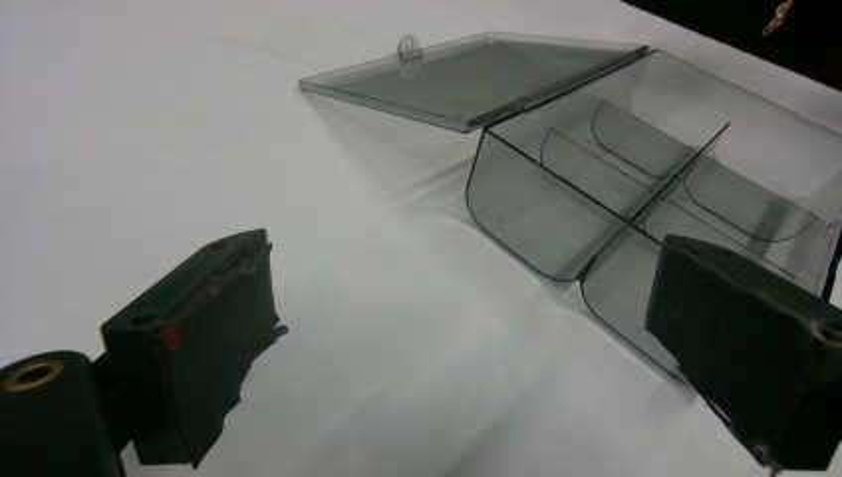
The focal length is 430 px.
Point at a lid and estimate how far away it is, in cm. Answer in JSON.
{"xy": [457, 84], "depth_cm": 28.2}
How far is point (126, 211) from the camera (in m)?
0.166
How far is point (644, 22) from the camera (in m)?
0.463
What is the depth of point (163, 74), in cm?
23.5
